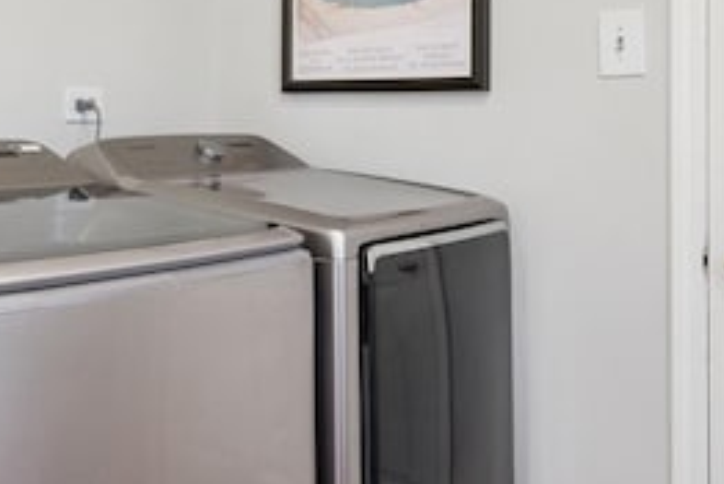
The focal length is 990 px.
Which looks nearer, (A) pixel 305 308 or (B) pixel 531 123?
(A) pixel 305 308

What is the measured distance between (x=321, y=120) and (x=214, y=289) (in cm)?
116

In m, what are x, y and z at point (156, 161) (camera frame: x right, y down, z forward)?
(-0.46, -0.18, 2.15)

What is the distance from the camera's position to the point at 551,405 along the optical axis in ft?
7.67

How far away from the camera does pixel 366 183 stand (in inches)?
90.1

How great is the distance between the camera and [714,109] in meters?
2.12

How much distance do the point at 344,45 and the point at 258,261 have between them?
105 cm

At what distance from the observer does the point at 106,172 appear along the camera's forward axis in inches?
79.9

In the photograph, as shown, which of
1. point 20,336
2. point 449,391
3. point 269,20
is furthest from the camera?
point 269,20

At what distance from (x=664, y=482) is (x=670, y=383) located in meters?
0.20

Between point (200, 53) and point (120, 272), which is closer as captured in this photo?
point (120, 272)

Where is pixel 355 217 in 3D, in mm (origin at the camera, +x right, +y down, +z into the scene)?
(-17, -47, 1823)

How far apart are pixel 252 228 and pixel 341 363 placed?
28 centimetres

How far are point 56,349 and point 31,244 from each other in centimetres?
18

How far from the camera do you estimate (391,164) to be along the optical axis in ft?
8.17

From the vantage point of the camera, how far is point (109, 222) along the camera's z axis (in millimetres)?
1586

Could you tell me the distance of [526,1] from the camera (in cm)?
227

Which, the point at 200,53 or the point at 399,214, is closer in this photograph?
the point at 399,214

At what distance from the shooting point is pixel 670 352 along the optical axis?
2190mm

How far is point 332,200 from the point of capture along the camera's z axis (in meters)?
1.99

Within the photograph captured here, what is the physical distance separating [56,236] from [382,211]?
2.25ft

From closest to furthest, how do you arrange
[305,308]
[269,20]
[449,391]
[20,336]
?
[20,336], [305,308], [449,391], [269,20]

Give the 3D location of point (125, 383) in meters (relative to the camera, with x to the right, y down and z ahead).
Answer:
(-0.33, 0.19, 1.36)
